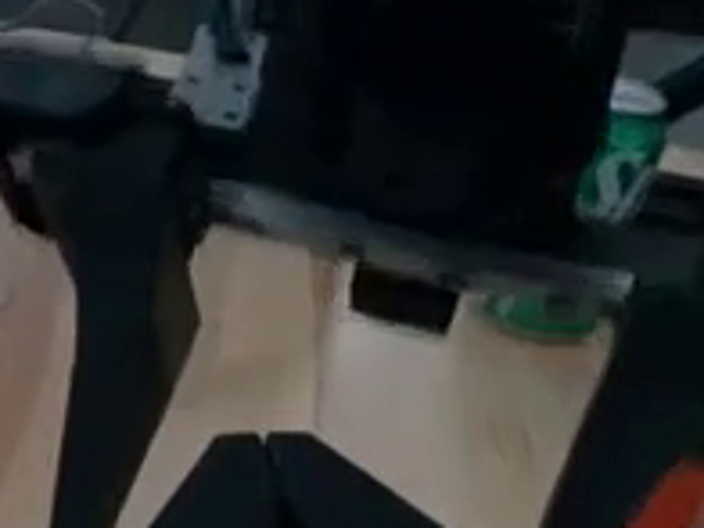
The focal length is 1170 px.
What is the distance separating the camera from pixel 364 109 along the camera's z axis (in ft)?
0.705

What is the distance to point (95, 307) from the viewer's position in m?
0.210

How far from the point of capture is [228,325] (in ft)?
1.798

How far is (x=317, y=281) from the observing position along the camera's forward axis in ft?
1.985

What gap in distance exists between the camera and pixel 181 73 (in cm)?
79.4

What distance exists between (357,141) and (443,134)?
0.052 ft

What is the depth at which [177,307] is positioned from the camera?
224 millimetres

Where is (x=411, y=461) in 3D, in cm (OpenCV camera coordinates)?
(2.2, 8.1, 48.5)

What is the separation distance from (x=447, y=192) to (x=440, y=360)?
0.351 meters

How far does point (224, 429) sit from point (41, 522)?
9.8cm

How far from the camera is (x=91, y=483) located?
0.659 ft

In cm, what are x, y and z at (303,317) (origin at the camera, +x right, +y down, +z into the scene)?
(-2.5, 2.6, 56.7)

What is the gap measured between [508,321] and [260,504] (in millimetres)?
529

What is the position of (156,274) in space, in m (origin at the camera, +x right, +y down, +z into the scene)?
(-0.036, 0.002, 0.211)

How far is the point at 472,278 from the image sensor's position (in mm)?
224

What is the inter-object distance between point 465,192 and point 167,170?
0.177 ft

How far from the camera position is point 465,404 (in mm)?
534

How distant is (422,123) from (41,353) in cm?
32.0
